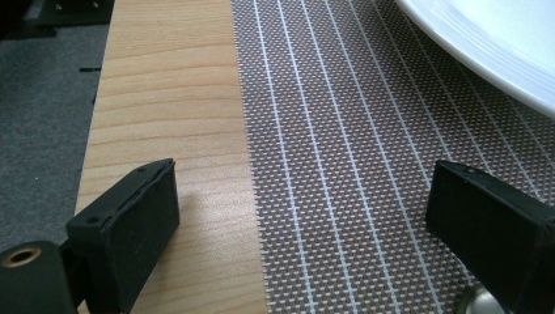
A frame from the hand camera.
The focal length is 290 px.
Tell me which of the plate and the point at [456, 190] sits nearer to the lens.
the point at [456, 190]

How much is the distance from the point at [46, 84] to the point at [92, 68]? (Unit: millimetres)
157 millimeters

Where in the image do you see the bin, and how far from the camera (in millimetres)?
I don't see any bin in this image.

